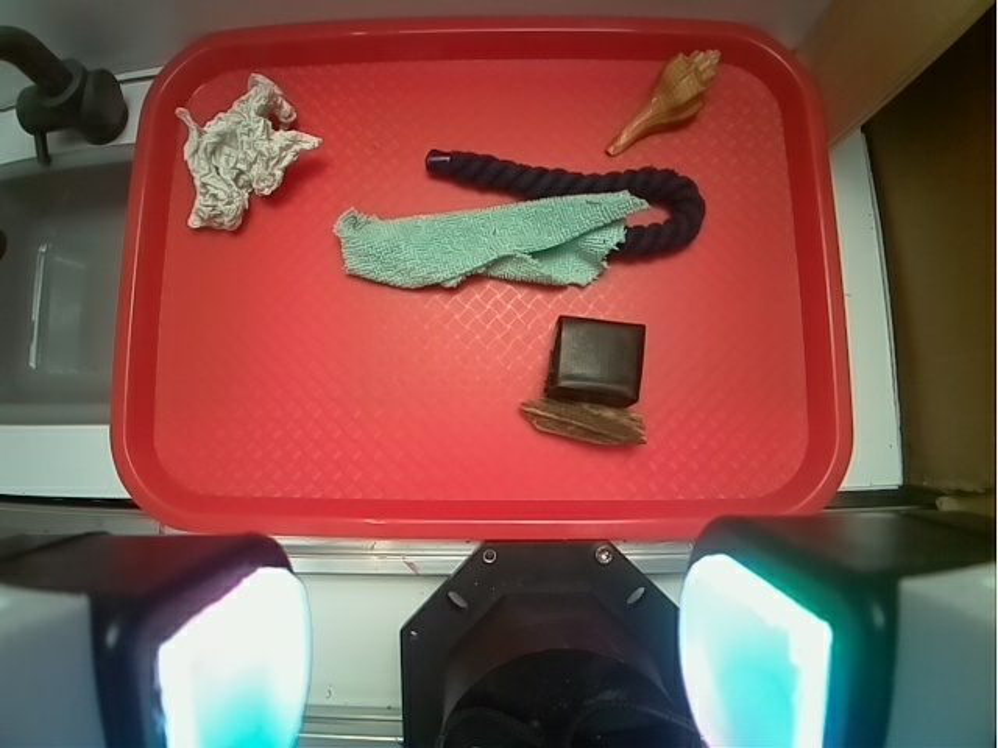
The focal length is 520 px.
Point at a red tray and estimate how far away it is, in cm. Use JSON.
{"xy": [467, 454], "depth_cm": 30.0}
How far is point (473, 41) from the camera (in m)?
0.321
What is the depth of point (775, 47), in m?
0.306
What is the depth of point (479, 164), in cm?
31.1
